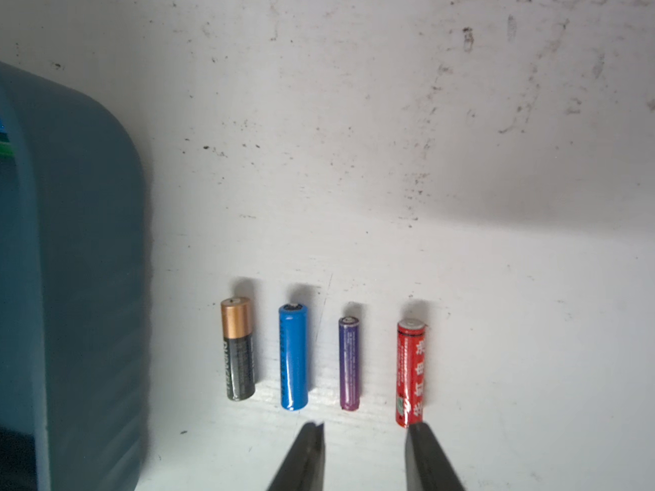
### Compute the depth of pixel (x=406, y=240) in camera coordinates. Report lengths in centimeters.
15.6 centimeters, roughly.

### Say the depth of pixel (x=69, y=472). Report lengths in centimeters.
Close to 14.4 centimeters.

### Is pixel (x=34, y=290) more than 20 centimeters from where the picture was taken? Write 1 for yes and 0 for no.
0

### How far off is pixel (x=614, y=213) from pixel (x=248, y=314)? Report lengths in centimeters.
Somewhere around 17.2 centimeters.

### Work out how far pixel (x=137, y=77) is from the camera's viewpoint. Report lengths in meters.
It's roughly 0.171 meters from the lens.

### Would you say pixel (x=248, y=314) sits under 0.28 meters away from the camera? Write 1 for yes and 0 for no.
1

